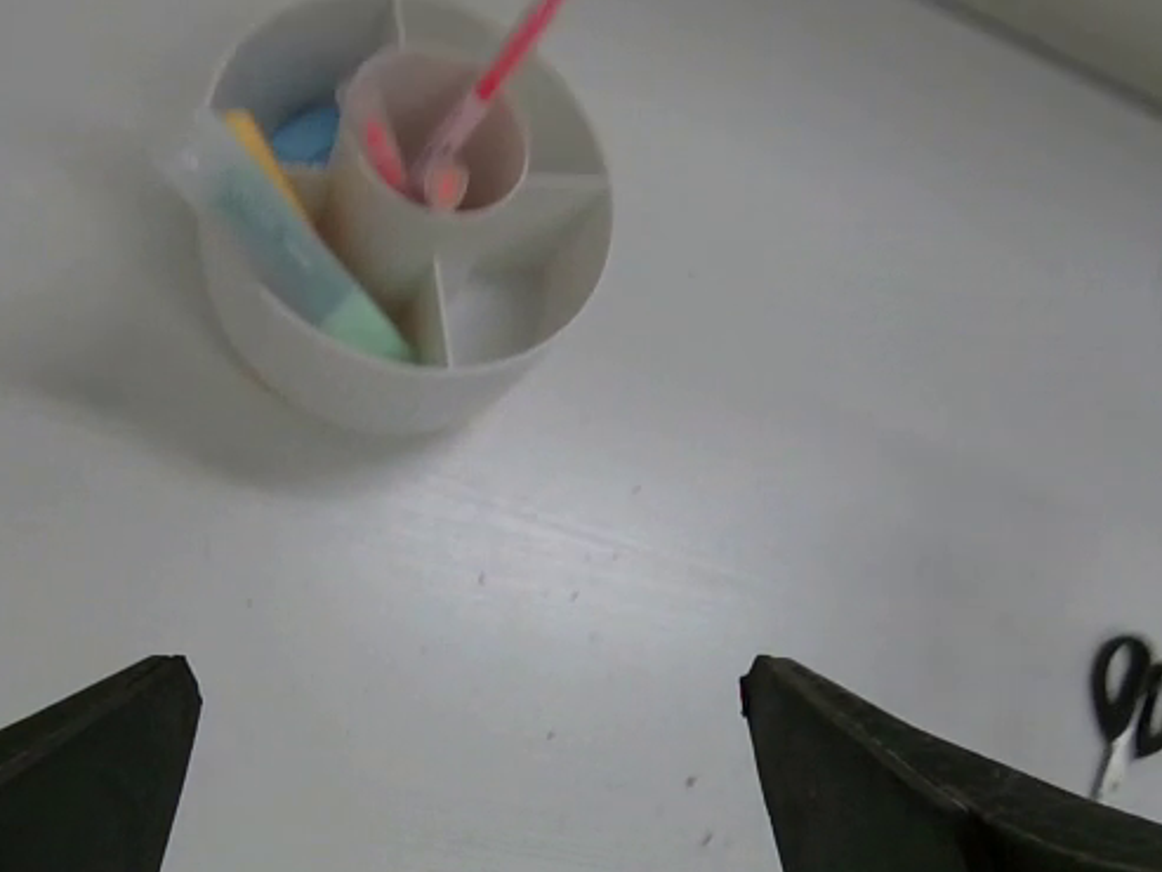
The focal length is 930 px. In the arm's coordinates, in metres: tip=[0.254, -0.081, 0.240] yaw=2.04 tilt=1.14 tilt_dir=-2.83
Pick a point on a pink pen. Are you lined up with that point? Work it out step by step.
Pink pen: pixel (460, 123)
Where the gripper would land if lowered vertically: (303, 743)
Error right in the image ~ 0.030 m
Error up in the image ~ 0.200 m
Image right, in the arm's axes = (cos(yaw), sin(yaw)) = (cos(2.04), sin(2.04)) = (-0.452, 0.892)
Image up, in the arm's axes = (-sin(yaw), cos(yaw)) = (-0.892, -0.452)
Move = error right * image right + error up * image up = 0.030 * (-0.452, 0.892) + 0.200 * (-0.892, -0.452) = (-0.192, -0.064) m
Target = tip + move = (0.254, -0.081) + (-0.192, -0.064) = (0.062, -0.145) m
Length of the move = sqrt((-0.192)**2 + (-0.064)**2) = 0.202 m
Lined up (within 0.02 m)? 0.202 >= 0.02, so no
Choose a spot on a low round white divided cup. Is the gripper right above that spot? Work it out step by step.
Low round white divided cup: pixel (543, 253)
Where the gripper would land if lowered vertically: (303, 743)
Error right in the image ~ 0.087 m
Error up in the image ~ 0.206 m
Image right, in the arm's axes = (cos(yaw), sin(yaw)) = (cos(2.04), sin(2.04)) = (-0.452, 0.892)
Image up, in the arm's axes = (-sin(yaw), cos(yaw)) = (-0.892, -0.452)
Move = error right * image right + error up * image up = 0.087 * (-0.452, 0.892) + 0.206 * (-0.892, -0.452) = (-0.223, -0.016) m
Target = tip + move = (0.254, -0.081) + (-0.223, -0.016) = (0.031, -0.097) m
Length of the move = sqrt((-0.223)**2 + (-0.016)**2) = 0.224 m
Lined up (within 0.02 m)? 0.224 >= 0.02, so no
